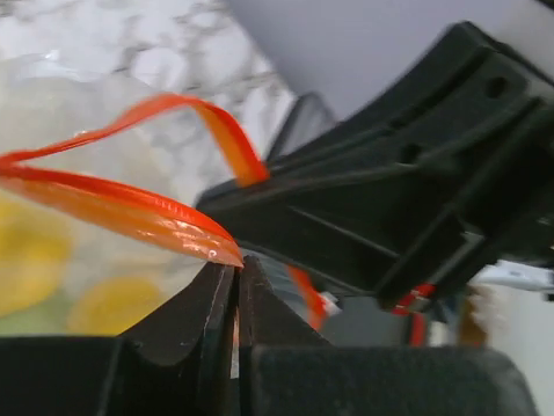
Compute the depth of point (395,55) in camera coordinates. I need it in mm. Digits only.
625
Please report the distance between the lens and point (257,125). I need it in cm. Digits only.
60.9
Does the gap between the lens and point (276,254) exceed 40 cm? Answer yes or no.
No
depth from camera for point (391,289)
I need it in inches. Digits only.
7.3
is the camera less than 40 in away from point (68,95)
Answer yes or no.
Yes
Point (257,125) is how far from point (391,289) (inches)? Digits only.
17.8
